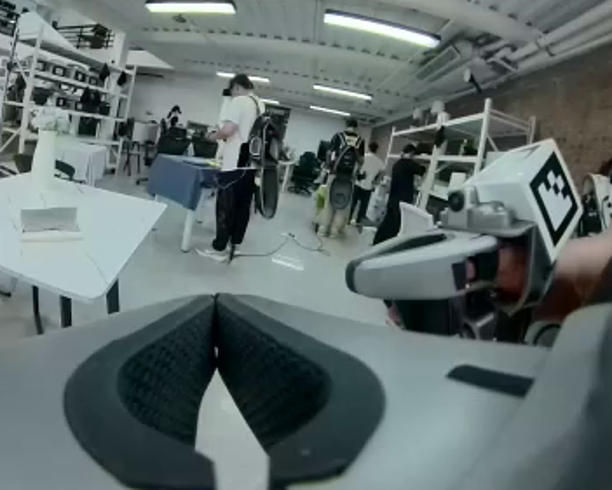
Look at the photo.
Question: From the viewpoint of this shot, is pixel (225, 224) under 0.99 meters away?
Answer: No.

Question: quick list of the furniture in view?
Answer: White tables, one with a blue cover, some chairs and white shelving units.

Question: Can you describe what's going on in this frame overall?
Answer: It's a large indoor workspace with a light floor, white shelving and bright strip lights on the ceiling. Several people are standing around, some wearing backpacks. The gripper's dark jaws fill the bottom of the view, and another gripper-like device with a black-and-white marker is on the right.

Question: What's the as-the-crow-flies distance from pixel (225, 224) to the case seen at (47, 220)? Report lengths in m. A rough figure will do.
Answer: approx 1.8 meters

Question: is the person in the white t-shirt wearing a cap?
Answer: Yes, a dark cap.

